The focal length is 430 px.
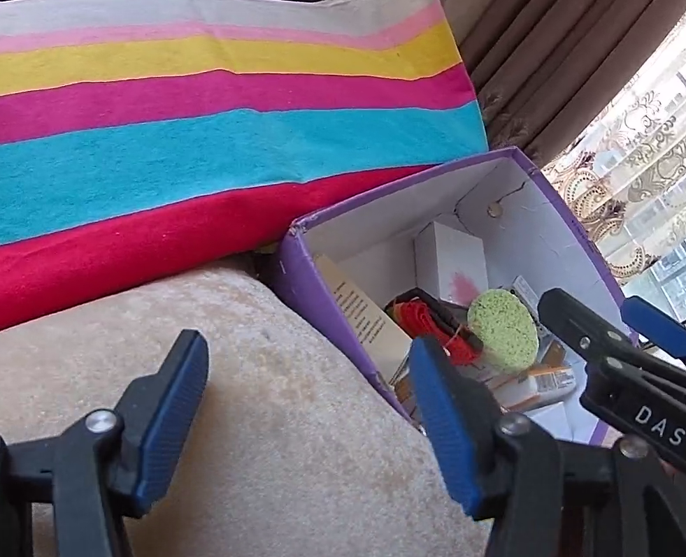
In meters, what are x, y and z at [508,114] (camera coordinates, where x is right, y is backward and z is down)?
(0.398, -0.913, -0.376)

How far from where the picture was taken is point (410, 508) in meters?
0.123

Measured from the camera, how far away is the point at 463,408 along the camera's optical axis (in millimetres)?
89

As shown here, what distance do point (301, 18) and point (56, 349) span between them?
14.59 inches

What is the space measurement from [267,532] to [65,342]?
3.62 inches

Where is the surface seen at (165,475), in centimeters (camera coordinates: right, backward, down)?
(-3.6, -7.9, 4.3)

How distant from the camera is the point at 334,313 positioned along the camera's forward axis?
0.708ft

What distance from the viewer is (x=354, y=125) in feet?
1.010

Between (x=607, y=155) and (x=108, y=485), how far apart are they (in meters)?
1.141

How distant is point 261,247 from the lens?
236mm

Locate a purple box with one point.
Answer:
(304,252)

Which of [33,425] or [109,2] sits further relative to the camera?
[109,2]

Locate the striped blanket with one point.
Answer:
(93,1)

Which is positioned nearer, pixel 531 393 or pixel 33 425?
pixel 33 425

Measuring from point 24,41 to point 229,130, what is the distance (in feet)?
0.555

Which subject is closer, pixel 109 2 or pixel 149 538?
pixel 149 538

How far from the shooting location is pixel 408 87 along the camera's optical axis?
377 mm

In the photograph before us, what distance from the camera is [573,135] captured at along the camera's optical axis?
33.19 inches

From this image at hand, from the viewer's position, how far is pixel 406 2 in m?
0.374

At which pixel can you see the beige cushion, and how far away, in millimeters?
(269,489), 108 millimeters

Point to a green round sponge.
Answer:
(503, 333)
